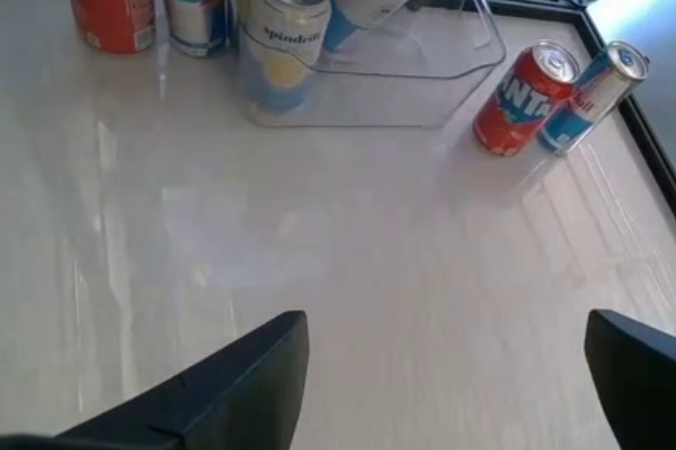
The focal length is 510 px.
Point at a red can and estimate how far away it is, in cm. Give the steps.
Location: (534, 88)
Edge pixels: (491, 151), (564, 47)
Size in the image = √((564 − 491)² + (151 − 47)²) = 127 px
Real size ≈ 13.0 cm
Distance from the camera = focal length × real size ÷ size in the image = 510 × 13.0 ÷ 127 = 52.2 cm
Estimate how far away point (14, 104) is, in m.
0.418
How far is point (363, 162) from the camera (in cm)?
51.6
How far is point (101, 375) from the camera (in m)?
0.352
